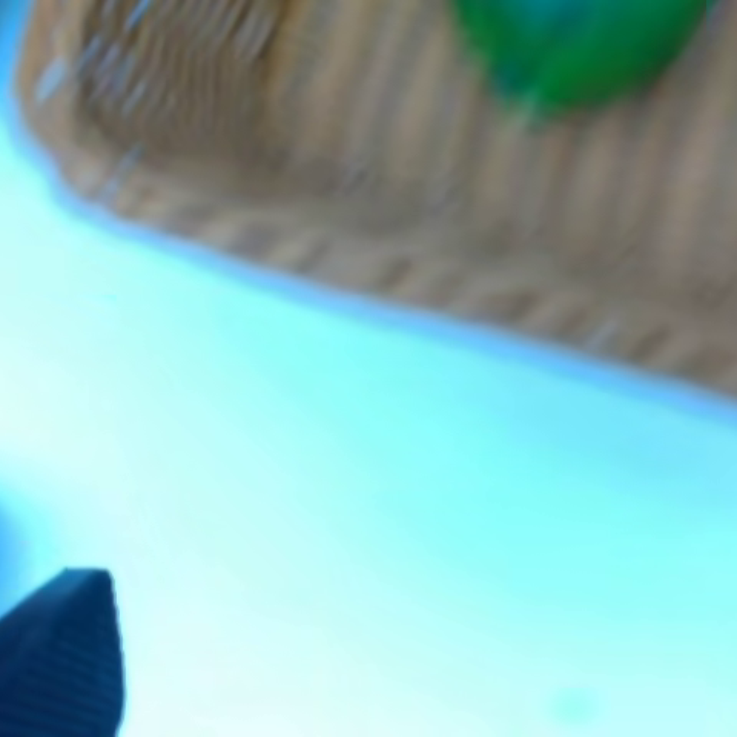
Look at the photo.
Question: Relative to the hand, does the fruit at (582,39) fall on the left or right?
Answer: Right

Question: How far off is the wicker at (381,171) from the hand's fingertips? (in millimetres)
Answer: 168 mm

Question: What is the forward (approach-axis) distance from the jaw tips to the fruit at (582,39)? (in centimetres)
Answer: 14 cm

